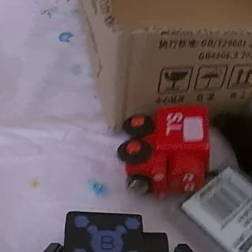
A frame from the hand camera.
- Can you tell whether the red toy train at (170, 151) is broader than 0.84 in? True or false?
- true
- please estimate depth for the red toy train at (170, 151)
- 7.0 in
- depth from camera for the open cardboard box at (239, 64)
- 7.7 in
